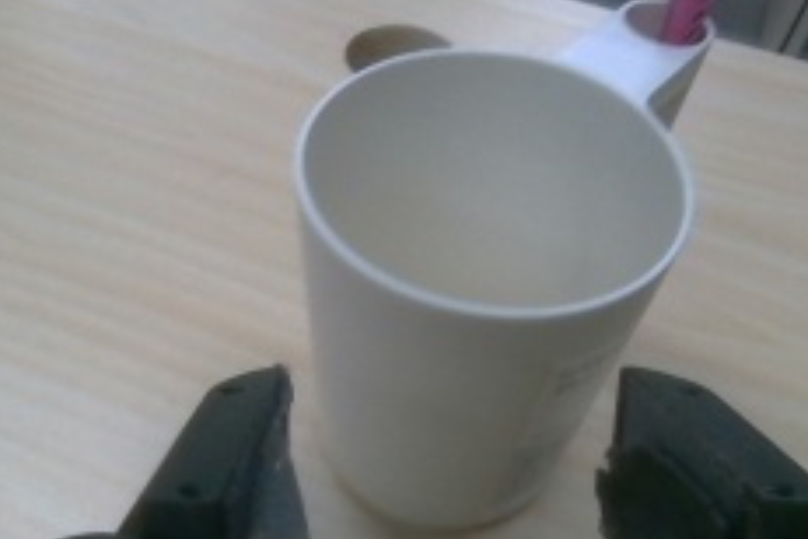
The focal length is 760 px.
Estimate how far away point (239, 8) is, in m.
0.35
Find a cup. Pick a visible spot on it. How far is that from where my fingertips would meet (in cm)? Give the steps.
Where the fingertips would meet: at (444, 420), depth ~ 11.2 cm
Cup: at (466, 376), depth ~ 14.0 cm
Ahead = object depth - fingertip depth = 14.0 - 11.2 = 2.8 cm
Right of the fingertips ~ 0.6 cm
Down from the fingertips ~ -0.6 cm
Distance = sqrt(ahead**2 + right**2 + down**2) = sqrt(2.8**2 + 0.6**2 + (-0.6)**2) = 2.9 cm
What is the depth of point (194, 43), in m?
0.33
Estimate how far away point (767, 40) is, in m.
1.46
